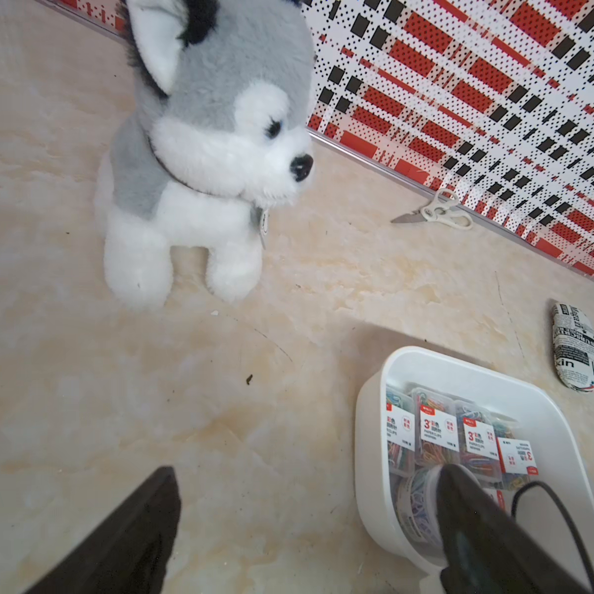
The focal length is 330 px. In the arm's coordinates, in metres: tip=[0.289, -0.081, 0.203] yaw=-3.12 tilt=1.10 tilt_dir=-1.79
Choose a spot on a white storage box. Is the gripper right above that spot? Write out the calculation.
White storage box: pixel (415, 366)
Spot straight below the gripper: (193, 511)
Gap right in the picture ≈ 0.178 m
Gap up in the picture ≈ 0.112 m
Picture right, in the arm's axes = (cos(yaw), sin(yaw)) = (cos(-3.12), sin(-3.12)) = (-1.000, -0.022)
Picture up, in the arm's axes = (-sin(yaw), cos(yaw)) = (0.022, -1.000)
Move = gap right × picture right + gap up × picture up = 0.178 × (-1.000, -0.022) + 0.112 × (0.022, -1.000) = (-0.176, -0.116) m
New position = tip + move = (0.289, -0.081) + (-0.176, -0.116) = (0.113, -0.197) m
Length of the move = √((-0.176)² + (-0.116)²) = 0.211 m
Lined up (within 0.02 m)? 0.211 ≥ 0.02, so no
